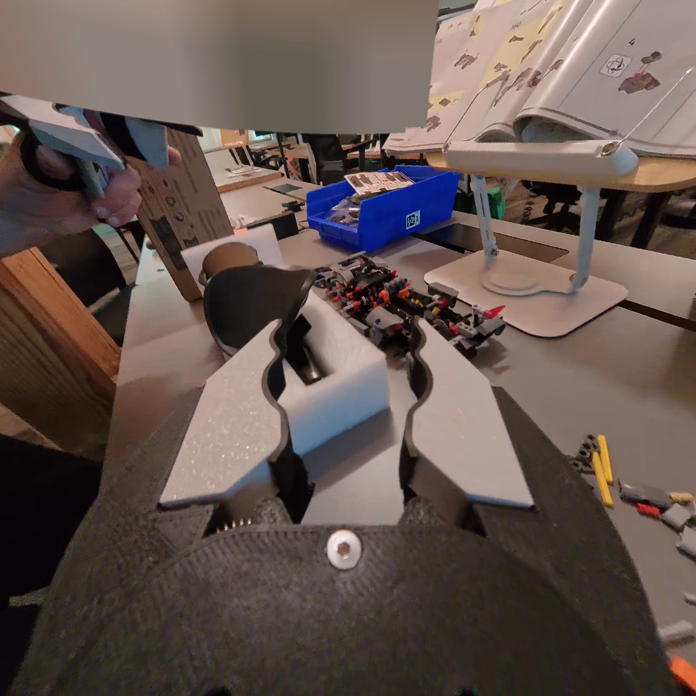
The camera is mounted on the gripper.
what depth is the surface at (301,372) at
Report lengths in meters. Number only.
0.267
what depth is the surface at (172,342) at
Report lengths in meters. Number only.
0.447
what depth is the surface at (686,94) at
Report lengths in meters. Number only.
0.218
